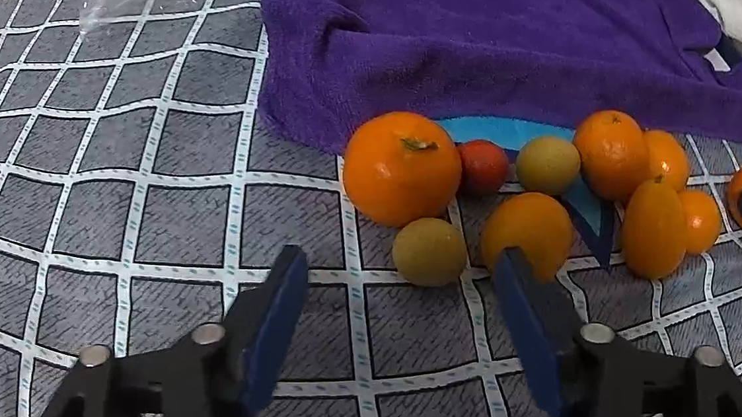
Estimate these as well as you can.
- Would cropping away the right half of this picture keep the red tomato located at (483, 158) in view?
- No.
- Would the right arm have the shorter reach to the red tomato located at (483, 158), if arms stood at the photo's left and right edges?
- Yes.
